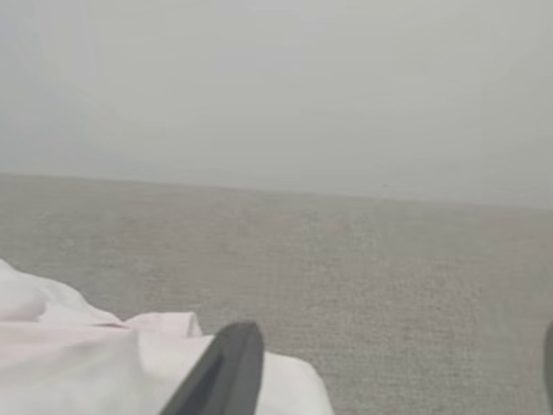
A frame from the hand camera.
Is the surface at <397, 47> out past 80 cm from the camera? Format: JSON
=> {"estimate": false}
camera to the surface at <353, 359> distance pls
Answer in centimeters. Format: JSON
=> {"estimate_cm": 28.0}
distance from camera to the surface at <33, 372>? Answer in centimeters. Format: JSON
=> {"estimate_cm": 12.7}
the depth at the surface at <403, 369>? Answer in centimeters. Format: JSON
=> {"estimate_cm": 27.5}
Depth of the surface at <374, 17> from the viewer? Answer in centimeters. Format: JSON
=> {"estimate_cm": 46.3}
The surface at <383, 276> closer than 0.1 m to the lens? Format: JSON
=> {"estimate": false}
